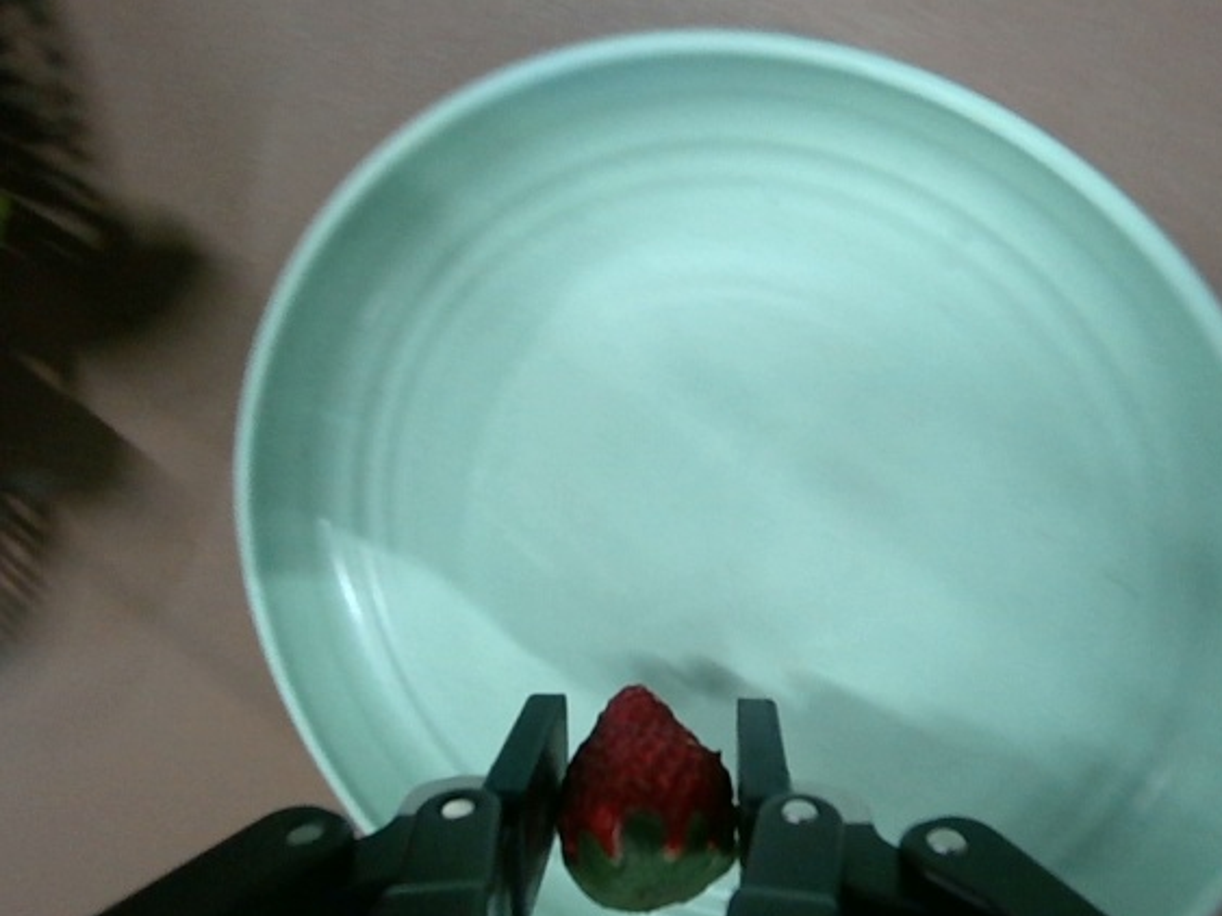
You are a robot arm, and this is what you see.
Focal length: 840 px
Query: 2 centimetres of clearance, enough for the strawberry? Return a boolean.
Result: false
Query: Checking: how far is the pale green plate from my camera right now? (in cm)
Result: 16
